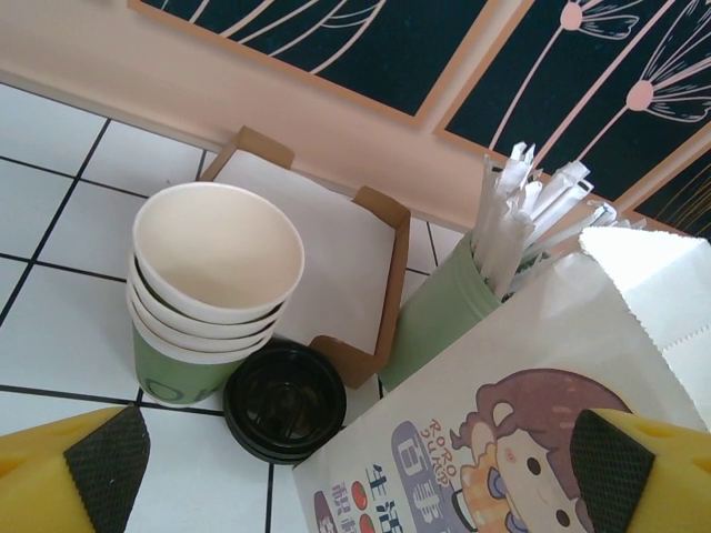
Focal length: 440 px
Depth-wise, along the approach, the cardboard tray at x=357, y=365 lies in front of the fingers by 22.3 cm.
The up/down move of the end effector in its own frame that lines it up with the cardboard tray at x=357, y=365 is 16.2 cm down.
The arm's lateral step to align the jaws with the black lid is 5.5 cm left.
